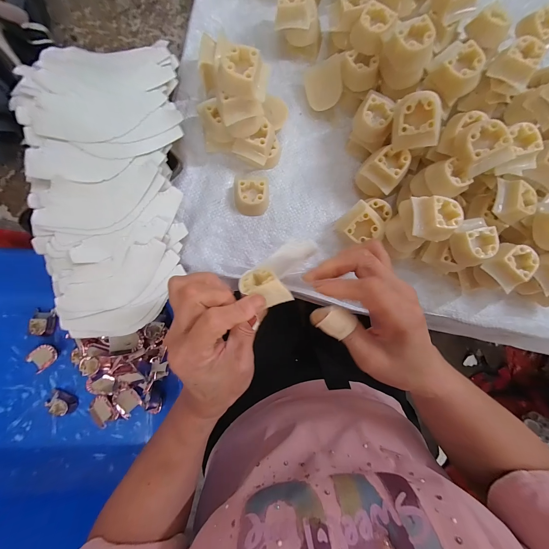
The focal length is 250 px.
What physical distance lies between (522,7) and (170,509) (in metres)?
0.692

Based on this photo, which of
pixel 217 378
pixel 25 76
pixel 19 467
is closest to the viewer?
pixel 217 378

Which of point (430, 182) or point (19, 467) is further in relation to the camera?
point (19, 467)

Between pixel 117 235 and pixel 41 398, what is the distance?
0.487 meters

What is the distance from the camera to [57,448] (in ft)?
1.608

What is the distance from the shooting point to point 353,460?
0.222 metres

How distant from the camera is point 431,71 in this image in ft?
0.801

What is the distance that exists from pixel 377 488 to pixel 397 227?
8.74 inches

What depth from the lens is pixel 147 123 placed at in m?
0.240

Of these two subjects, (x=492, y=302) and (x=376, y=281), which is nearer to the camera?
(x=376, y=281)

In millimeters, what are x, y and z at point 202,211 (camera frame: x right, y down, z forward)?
(-80, -70, 273)

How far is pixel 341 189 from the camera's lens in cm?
29.7

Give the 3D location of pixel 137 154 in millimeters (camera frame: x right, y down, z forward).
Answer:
(-132, -115, 238)

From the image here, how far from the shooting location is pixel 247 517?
0.177 metres

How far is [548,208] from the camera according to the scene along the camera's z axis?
0.794 feet

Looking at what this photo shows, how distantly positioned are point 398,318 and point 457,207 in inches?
5.45

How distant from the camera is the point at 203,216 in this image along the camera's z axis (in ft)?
0.892

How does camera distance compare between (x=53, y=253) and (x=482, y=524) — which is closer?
(x=482, y=524)

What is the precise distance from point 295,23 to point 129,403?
2.122ft

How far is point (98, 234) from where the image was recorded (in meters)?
0.238

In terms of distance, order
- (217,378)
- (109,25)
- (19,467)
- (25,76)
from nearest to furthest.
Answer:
(217,378) < (25,76) < (109,25) < (19,467)

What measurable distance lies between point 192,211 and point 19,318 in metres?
0.503

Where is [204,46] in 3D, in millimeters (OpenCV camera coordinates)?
(-71, -232, 251)
